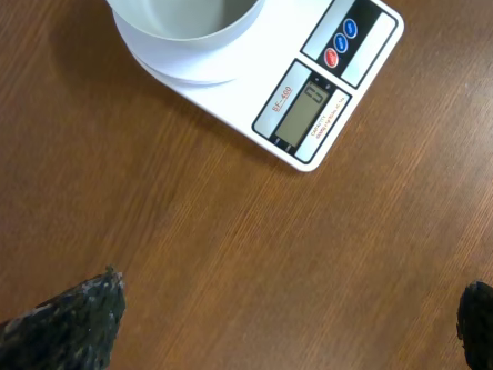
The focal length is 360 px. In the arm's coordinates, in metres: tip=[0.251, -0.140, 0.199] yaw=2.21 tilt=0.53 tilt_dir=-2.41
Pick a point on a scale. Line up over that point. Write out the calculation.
Scale: at (282, 82)
Going straight down, the gripper lands at: (308, 228)
Error right in the picture ~ -0.022 m
Error up in the picture ~ 0.118 m
Picture right, in the arm's axes = (cos(yaw), sin(yaw)) = (cos(2.21), sin(2.21)) = (-0.597, 0.803)
Picture up, in the arm's axes = (-sin(yaw), cos(yaw)) = (-0.803, -0.597)
Move = error right * picture right + error up * picture up = -0.022 * (-0.597, 0.803) + 0.118 * (-0.803, -0.597) = (-0.082, -0.088) m
Target = tip + move = (0.251, -0.140) + (-0.082, -0.088) = (0.169, -0.228) m
Length of the move = sqrt((-0.082)**2 + (-0.088)**2) = 0.120 m
Lined up before moving (within 0.02 m)? 0.120 >= 0.02, so no
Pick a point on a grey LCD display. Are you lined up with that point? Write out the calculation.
Grey LCD display: at (308, 105)
Going straight down, the gripper lands at: (308, 228)
Error right in the picture ~ -0.001 m
Error up in the picture ~ 0.101 m
Picture right, in the arm's axes = (cos(yaw), sin(yaw)) = (cos(2.21), sin(2.21)) = (-0.597, 0.803)
Picture up, in the arm's axes = (-sin(yaw), cos(yaw)) = (-0.803, -0.597)
Move = error right * picture right + error up * picture up = -0.001 * (-0.597, 0.803) + 0.101 * (-0.803, -0.597) = (-0.081, -0.061) m
Target = tip + move = (0.251, -0.140) + (-0.081, -0.061) = (0.170, -0.201) m
Length of the move = sqrt((-0.081)**2 + (-0.061)**2) = 0.101 m
Lined up (within 0.02 m)? 0.101 >= 0.02, so no
